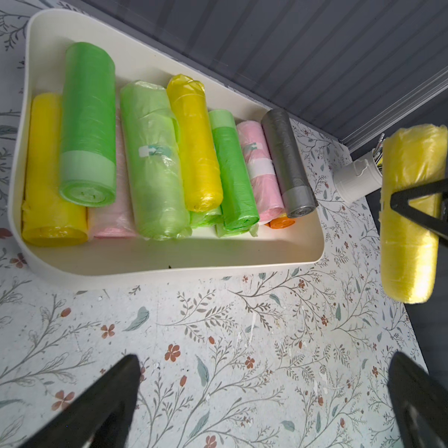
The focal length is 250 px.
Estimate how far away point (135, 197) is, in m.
0.234
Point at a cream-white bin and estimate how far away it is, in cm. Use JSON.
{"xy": [166, 258], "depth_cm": 29.1}
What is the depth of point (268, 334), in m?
0.358
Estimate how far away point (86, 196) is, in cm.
21.0
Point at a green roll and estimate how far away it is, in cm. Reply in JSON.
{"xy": [86, 187], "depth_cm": 20.3}
